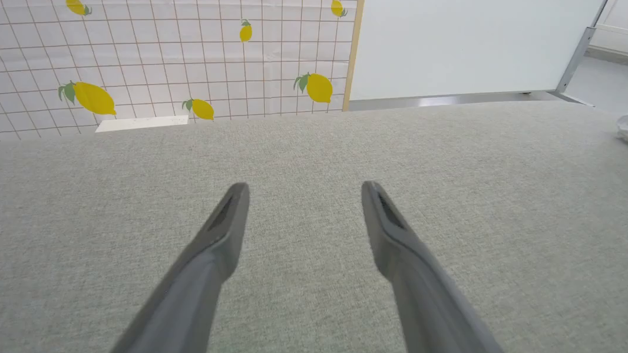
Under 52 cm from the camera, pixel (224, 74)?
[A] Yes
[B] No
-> B
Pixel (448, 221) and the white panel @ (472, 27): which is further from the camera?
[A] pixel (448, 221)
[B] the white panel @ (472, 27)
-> B
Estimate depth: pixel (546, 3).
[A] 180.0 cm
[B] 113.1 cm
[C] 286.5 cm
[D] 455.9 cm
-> B
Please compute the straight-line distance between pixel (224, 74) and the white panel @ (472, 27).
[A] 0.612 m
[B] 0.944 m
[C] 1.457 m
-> B
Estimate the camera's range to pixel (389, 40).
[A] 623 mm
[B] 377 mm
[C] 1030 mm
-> C
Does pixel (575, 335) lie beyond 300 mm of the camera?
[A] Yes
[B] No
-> B
